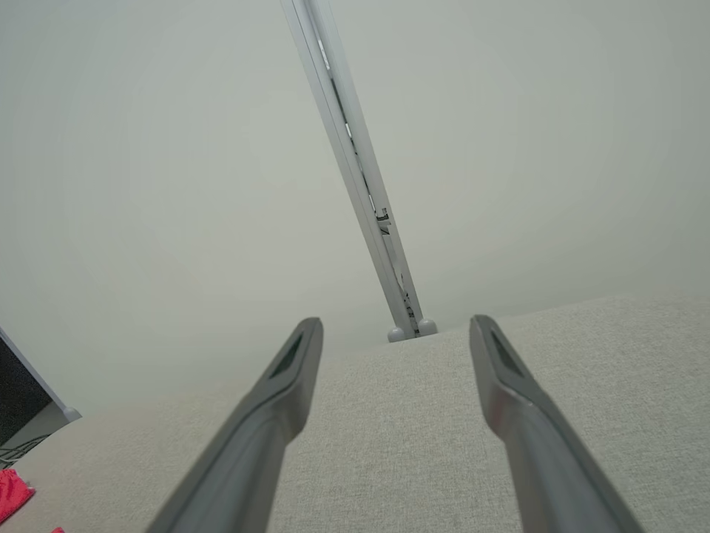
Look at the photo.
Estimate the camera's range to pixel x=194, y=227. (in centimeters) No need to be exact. 79 centimeters
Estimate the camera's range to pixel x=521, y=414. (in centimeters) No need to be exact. 7 centimeters
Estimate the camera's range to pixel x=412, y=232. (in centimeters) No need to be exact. 74 centimeters
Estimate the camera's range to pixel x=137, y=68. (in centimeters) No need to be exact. 70 centimeters
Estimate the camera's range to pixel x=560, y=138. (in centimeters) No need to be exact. 62 centimeters
